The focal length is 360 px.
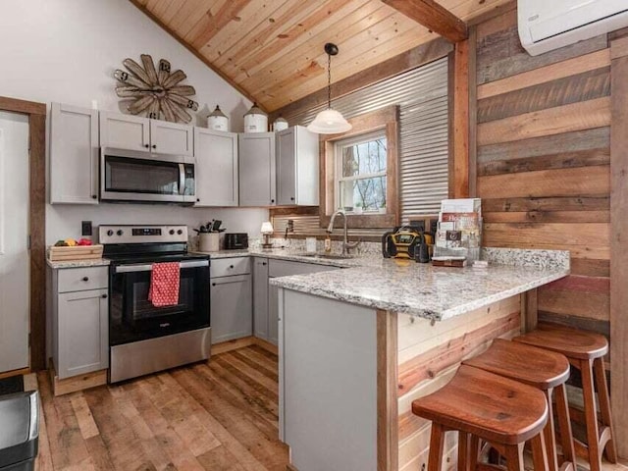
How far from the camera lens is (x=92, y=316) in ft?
8.72

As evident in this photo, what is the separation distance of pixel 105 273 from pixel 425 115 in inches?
107

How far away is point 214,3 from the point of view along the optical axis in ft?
10.2

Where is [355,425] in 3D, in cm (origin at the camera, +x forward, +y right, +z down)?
(138, 16, 73)

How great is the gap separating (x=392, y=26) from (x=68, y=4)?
9.27 feet

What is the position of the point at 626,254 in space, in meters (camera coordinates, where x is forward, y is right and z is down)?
(1.80, 1.57, 0.10)

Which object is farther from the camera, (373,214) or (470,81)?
(373,214)

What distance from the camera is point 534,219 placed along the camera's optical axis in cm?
212

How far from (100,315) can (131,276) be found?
35cm

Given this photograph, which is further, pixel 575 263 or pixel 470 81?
pixel 470 81

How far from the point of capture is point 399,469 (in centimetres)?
131

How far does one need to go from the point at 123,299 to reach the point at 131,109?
1.80 m

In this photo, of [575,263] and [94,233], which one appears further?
[94,233]

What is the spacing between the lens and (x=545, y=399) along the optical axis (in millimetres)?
1150

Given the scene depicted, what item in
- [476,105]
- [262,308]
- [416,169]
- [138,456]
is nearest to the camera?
[138,456]

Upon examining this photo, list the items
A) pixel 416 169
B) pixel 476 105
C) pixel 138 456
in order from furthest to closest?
pixel 416 169 > pixel 476 105 > pixel 138 456

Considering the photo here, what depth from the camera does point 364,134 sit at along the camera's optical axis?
3.35 meters

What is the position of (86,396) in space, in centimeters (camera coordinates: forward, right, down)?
(255, -161, 115)

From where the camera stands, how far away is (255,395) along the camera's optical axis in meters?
2.52

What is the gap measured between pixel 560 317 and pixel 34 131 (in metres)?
4.07

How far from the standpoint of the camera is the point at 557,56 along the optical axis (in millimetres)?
2012

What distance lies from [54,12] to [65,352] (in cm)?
285

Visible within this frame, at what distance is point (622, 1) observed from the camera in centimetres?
165
